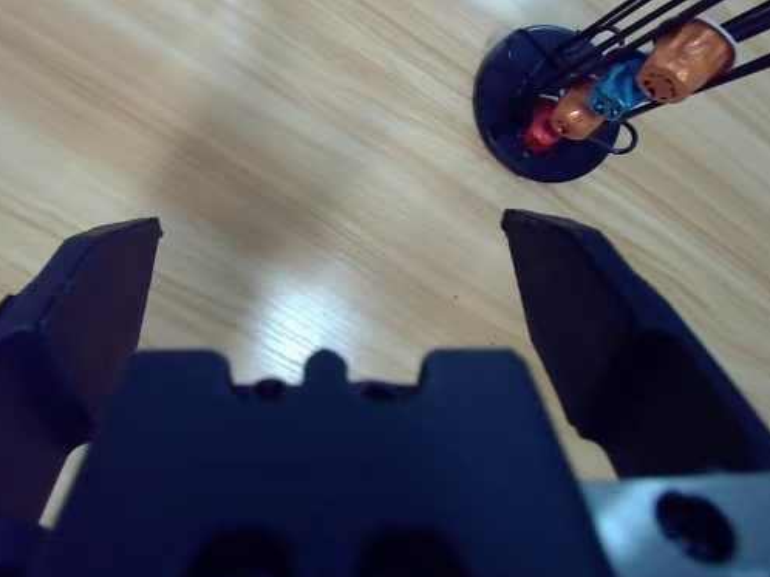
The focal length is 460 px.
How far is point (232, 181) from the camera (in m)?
0.292
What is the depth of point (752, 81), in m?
0.358
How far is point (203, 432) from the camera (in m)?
0.048
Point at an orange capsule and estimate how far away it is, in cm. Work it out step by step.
Position in the image: (698, 51)
Edge pixels: (665, 35), (701, 85)
Span in pixels = √((701 − 665)² + (85 − 35)²) = 62 px
Physical span ≈ 2.7 cm
Depth = focal length × physical span ÷ span in pixels = 460 × 2.7 ÷ 62 = 20.0 cm
